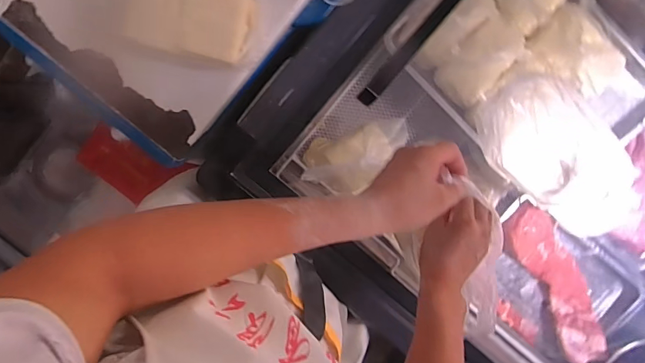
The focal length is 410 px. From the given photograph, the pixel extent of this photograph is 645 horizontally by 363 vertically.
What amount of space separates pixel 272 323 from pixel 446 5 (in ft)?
1.71

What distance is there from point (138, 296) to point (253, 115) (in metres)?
0.37

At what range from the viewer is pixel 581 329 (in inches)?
41.59

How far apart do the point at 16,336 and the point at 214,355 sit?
114mm

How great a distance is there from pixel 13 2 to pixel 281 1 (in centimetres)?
38.3

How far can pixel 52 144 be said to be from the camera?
1475 millimetres

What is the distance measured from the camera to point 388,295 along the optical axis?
2.309 ft

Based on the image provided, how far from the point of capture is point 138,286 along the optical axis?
33.0 centimetres

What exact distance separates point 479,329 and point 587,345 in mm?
697

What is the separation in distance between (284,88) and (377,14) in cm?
18.5

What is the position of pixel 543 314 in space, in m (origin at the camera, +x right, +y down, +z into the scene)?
(0.563, 0.340, 1.089)

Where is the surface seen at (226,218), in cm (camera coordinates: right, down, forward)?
(-8.5, 3.3, 36.2)

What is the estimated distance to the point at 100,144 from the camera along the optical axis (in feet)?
4.34

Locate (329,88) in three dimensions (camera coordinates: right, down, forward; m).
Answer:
(0.011, -0.153, 0.677)

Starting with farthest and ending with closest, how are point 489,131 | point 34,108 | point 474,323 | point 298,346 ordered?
1. point 34,108
2. point 489,131
3. point 474,323
4. point 298,346

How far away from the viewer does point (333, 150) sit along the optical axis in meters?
0.64

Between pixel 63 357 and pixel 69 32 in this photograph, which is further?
pixel 69 32

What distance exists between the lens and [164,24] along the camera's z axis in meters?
0.54

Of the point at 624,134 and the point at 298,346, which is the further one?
the point at 624,134

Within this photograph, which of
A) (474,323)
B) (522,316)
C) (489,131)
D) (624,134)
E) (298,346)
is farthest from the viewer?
(522,316)

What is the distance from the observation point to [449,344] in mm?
527

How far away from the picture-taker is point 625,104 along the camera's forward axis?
2.898ft

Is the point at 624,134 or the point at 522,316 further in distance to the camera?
the point at 522,316
